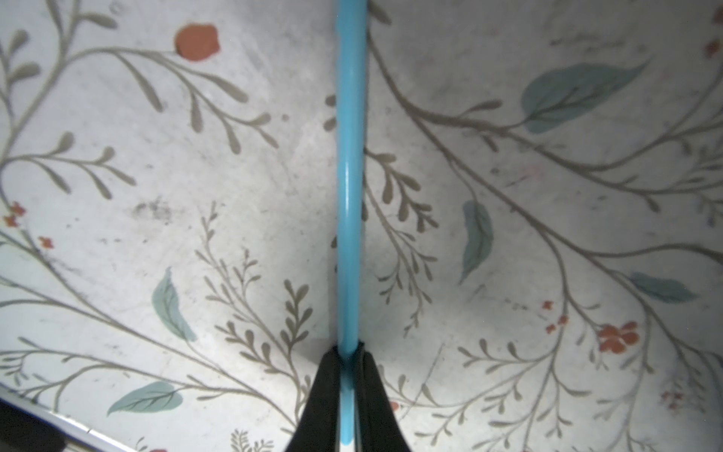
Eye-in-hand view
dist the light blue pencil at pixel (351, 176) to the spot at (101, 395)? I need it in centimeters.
approx 13.0 cm
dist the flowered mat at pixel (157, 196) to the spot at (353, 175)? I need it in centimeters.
approx 5.8 cm
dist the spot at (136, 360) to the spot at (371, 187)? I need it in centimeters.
approx 10.7 cm
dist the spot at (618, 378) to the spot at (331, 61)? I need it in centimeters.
approx 15.2 cm
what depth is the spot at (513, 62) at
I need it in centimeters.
The spot at (513, 62) sits about 6.3 cm away.
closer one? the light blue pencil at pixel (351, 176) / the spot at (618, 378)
It's the light blue pencil at pixel (351, 176).
